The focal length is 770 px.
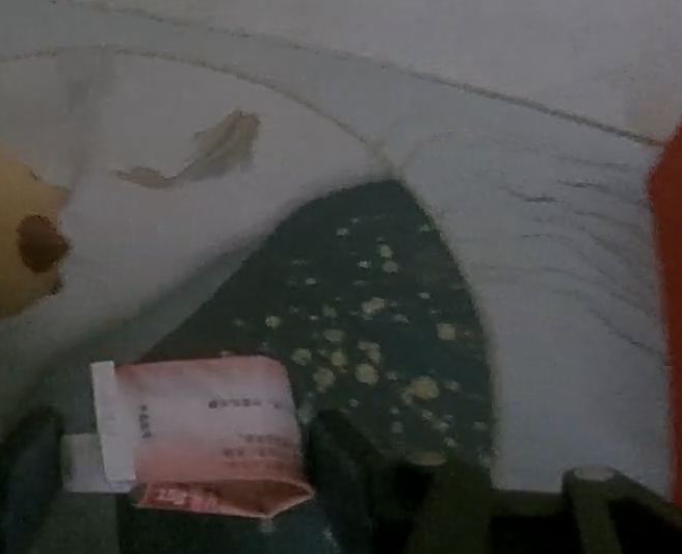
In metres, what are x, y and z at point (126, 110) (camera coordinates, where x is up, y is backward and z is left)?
(0.052, -0.232, 0.066)

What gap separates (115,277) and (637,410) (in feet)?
0.484

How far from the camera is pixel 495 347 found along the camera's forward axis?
0.207 m

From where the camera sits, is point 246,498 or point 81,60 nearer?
point 246,498

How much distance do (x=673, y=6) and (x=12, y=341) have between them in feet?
1.072

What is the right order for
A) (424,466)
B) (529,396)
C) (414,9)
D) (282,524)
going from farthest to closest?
(414,9) → (529,396) → (282,524) → (424,466)

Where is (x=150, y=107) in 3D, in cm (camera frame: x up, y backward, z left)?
(5.3, -23.4, 5.9)

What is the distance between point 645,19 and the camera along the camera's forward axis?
0.325 metres

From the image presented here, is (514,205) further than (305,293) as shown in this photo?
Yes

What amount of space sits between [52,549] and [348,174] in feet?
0.442

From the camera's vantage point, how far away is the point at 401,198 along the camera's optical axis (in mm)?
230

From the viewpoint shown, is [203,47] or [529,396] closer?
[529,396]

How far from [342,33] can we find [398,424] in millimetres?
152

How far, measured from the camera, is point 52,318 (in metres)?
0.186

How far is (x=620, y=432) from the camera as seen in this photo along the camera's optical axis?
0.656 feet

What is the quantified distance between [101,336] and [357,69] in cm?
13.3

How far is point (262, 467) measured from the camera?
0.125m

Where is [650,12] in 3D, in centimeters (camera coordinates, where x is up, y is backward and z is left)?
(12.1, -33.0, -14.9)

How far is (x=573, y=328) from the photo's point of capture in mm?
217

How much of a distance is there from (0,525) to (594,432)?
157 millimetres

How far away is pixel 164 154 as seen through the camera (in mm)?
222

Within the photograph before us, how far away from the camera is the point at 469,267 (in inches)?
8.69

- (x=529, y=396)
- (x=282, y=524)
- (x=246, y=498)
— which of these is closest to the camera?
(x=246, y=498)
